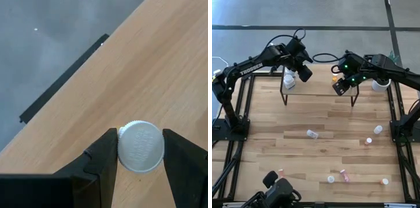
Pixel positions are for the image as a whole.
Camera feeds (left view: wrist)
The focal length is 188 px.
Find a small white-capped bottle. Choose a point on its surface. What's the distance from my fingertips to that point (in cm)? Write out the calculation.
Where the fingertips would meet: pixel (143, 138), depth ≈ 11.0 cm
Small white-capped bottle: pixel (140, 146), depth ≈ 9.1 cm
Ahead = object depth − fingertip depth = 9.1 − 11.0 = -1.9 cm
Right of the fingertips ≈ -0.3 cm
Down from the fingertips ≈ 0.1 cm
Total distance = √(ahead² + right² + down²) = √((-1.9)² + (-0.3)² + 0.1²) = 1.9 cm
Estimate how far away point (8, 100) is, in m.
0.84
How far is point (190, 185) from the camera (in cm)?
7.0
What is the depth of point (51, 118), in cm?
16.5
